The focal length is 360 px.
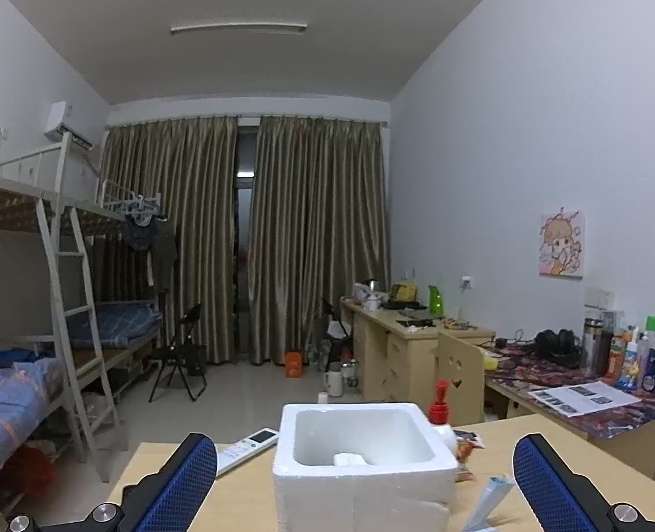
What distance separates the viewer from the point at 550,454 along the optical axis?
79 millimetres

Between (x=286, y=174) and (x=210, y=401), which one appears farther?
(x=286, y=174)

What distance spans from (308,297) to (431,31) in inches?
115.61

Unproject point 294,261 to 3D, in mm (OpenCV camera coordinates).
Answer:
(-347, -50, 3799)

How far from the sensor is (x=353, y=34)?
107.17 inches

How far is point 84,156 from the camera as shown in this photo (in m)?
3.133

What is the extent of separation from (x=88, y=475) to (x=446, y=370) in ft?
6.327

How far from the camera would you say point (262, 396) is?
281.2cm

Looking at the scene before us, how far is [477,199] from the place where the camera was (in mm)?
2197

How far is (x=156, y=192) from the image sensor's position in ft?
11.777

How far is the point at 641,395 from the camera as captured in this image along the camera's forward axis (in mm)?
752

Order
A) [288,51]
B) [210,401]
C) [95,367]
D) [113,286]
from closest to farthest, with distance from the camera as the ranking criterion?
[95,367]
[210,401]
[288,51]
[113,286]

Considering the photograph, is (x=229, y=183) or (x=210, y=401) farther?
(x=229, y=183)

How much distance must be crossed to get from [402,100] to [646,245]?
10.615ft

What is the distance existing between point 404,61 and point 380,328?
8.583ft

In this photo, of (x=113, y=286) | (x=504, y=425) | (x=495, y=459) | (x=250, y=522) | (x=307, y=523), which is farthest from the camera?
(x=113, y=286)

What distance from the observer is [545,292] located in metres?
1.510

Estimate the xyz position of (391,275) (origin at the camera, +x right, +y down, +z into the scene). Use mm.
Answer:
(696, 99, 3866)

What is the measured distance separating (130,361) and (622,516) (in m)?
3.407

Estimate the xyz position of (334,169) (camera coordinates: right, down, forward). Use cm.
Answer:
(5.8, -108.7, 391.4)

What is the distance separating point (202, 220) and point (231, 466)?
347.7 centimetres

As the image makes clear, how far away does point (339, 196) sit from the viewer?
154.41 inches
